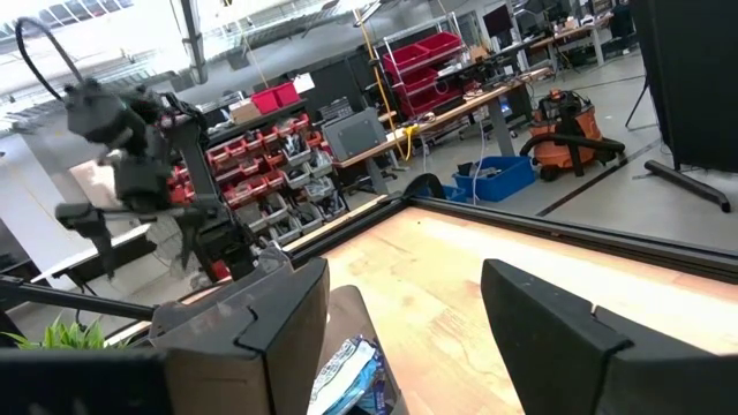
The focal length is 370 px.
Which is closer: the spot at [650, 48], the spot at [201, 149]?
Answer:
spot at [201, 149]
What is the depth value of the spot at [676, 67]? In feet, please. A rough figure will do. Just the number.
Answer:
6
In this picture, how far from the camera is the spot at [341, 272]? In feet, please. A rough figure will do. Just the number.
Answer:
2
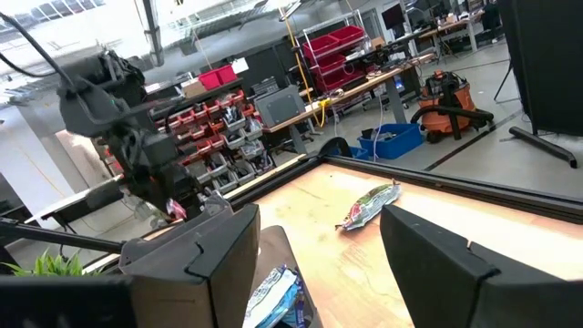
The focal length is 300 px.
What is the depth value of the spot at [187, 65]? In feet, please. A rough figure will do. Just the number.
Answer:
15
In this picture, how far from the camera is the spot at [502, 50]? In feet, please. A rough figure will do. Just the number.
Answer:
17
